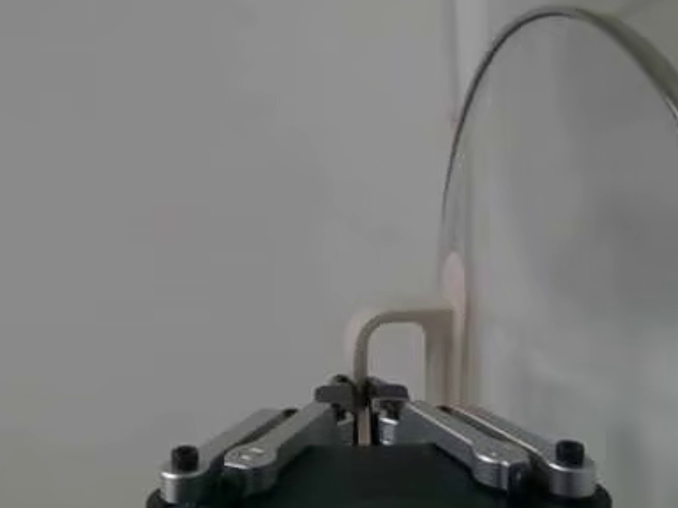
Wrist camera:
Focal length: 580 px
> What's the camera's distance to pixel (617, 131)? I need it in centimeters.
26.6
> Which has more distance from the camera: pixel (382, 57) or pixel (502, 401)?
pixel (382, 57)
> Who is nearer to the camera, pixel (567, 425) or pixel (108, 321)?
pixel (567, 425)
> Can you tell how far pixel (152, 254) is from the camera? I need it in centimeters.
54.2
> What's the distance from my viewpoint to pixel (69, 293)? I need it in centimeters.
53.9
